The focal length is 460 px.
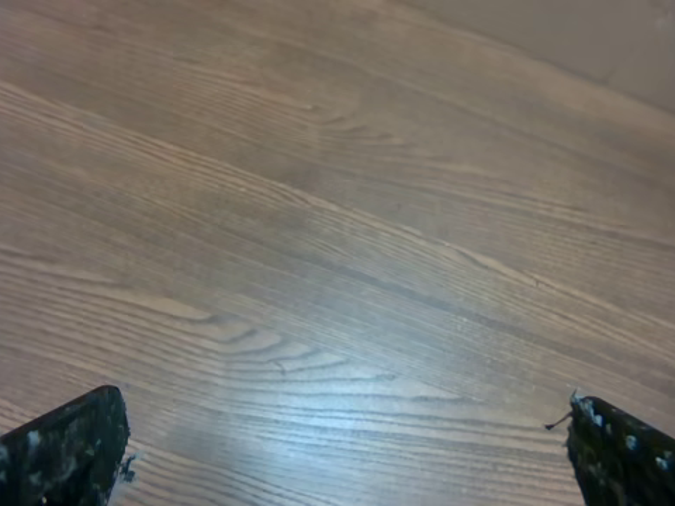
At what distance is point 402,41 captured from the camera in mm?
637

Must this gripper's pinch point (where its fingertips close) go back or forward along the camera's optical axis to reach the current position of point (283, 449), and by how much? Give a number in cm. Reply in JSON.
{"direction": "forward", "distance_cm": 30.1}

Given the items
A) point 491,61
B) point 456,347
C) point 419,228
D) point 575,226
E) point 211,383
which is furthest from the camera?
point 491,61

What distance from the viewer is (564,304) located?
51.0 cm

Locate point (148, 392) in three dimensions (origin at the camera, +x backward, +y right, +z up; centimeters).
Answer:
(-39.5, -16.1, -12.0)

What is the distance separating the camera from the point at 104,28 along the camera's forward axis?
21.47 inches

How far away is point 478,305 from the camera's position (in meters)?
0.489

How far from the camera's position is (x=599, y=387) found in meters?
0.476

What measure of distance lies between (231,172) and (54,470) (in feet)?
1.463

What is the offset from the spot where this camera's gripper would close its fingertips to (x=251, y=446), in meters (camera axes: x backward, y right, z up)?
(-0.297, -0.076, -0.131)

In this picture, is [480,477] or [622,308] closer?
[480,477]

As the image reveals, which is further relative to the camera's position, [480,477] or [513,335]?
[513,335]

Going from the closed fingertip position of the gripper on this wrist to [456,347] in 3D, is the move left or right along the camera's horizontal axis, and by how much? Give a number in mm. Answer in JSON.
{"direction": "right", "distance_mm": 119}

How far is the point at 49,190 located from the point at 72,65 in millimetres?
162

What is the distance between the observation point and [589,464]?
0.086 meters

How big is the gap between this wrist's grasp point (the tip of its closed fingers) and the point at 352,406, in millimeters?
344

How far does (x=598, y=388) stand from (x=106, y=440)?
0.515 m

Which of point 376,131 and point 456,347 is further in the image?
point 376,131

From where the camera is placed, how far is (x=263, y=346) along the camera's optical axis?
0.429m

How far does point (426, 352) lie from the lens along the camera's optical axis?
456 millimetres

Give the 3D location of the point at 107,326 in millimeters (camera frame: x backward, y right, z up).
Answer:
(-410, -203, -65)

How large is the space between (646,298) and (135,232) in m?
0.582

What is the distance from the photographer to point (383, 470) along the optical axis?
0.403 m

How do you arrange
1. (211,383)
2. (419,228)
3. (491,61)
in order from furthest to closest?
1. (491,61)
2. (419,228)
3. (211,383)

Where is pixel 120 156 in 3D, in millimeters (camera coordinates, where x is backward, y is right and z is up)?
(-480, -225, 100)

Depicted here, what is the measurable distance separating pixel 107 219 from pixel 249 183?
0.470 feet

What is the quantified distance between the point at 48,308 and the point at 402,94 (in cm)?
46.4
